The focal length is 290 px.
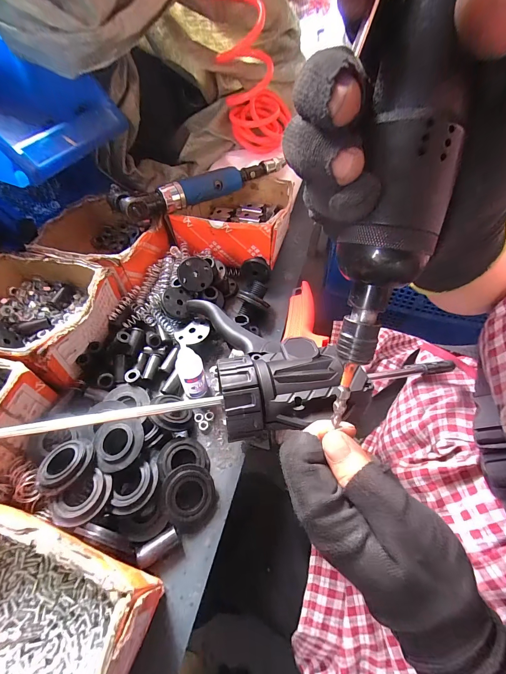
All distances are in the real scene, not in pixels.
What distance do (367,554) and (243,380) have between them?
0.125m

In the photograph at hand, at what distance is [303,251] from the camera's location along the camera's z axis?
488 millimetres

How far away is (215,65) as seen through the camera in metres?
0.437

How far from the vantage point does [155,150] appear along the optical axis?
63.6 cm

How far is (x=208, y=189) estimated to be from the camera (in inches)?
16.44

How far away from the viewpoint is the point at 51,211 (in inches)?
18.10

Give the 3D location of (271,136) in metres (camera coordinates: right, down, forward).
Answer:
(0.031, -0.338, 0.495)

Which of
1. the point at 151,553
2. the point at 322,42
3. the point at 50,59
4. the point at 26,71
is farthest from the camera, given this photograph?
the point at 322,42

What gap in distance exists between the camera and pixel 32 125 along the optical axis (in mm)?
488

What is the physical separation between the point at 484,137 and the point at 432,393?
25.7 cm

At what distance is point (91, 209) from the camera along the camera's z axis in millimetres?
456

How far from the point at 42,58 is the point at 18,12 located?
0.040 m

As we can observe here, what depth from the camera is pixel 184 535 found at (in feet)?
0.797

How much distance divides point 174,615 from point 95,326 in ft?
0.891

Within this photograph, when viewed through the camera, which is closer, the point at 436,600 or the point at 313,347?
the point at 436,600

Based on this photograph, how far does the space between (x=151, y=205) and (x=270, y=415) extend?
31.7 cm

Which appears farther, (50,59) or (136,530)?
(50,59)

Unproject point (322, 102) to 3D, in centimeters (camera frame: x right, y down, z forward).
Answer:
(2.4, -8.0, 10.1)

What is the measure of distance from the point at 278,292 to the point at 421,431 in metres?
0.241

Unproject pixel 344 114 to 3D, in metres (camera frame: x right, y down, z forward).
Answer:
(0.031, -0.076, 0.100)

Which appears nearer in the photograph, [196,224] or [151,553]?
[151,553]

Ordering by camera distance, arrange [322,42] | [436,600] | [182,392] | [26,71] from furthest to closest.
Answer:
[322,42], [26,71], [182,392], [436,600]

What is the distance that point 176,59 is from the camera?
0.436m
